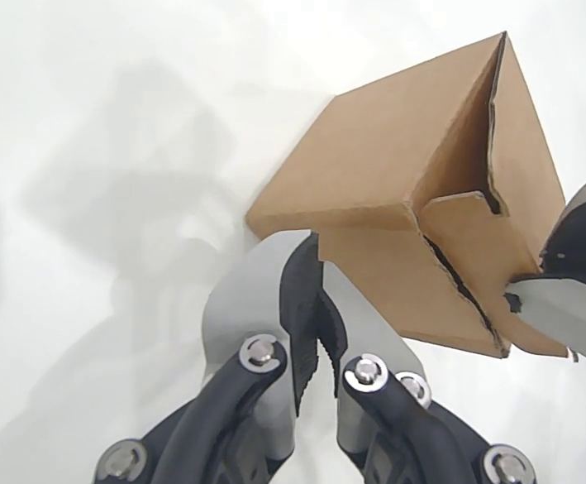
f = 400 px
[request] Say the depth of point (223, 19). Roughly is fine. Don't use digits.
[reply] sixteen centimetres
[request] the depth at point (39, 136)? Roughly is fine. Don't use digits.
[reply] twelve centimetres
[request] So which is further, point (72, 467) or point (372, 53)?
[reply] point (372, 53)
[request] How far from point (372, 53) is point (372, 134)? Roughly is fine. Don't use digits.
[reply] nine centimetres
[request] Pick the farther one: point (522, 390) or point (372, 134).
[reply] point (522, 390)
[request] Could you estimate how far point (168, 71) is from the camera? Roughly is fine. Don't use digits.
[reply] fifteen centimetres
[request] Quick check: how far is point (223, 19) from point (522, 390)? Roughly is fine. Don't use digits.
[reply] thirty-seven centimetres
